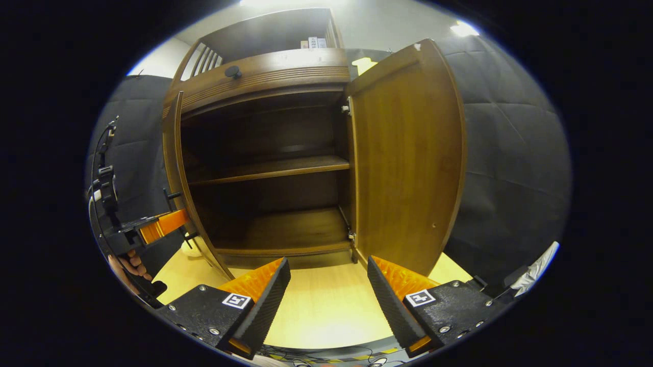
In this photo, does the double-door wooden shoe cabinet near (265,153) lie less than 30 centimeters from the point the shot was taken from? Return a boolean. False
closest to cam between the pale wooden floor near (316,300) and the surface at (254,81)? surface at (254,81)
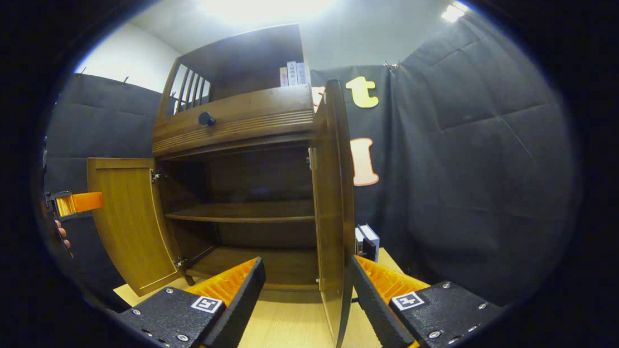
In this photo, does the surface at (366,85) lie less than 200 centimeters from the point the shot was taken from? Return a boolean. True
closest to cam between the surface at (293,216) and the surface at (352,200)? surface at (352,200)
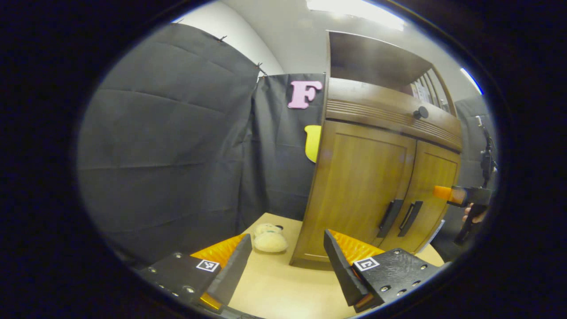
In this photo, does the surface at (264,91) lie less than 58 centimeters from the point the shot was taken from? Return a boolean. False
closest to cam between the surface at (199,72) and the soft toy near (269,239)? soft toy near (269,239)
